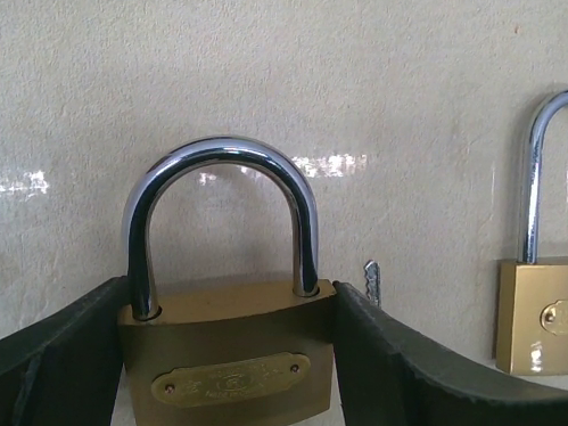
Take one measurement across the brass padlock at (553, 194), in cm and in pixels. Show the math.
Real size ≈ 11.1 cm
Edges: (553, 96), (553, 374)
Apparent size = 374 - 96 = 278 px
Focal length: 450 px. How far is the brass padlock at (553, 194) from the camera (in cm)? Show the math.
Depth = focal length × real size / apparent size = 450 × 11.1 / 278 = 18.0 cm
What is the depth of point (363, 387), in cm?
10.6
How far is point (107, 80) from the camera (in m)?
0.146
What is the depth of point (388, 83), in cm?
16.7
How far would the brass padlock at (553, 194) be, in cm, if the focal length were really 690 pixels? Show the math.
Depth = focal length × real size / apparent size = 690 × 11.1 / 278 = 27.6 cm
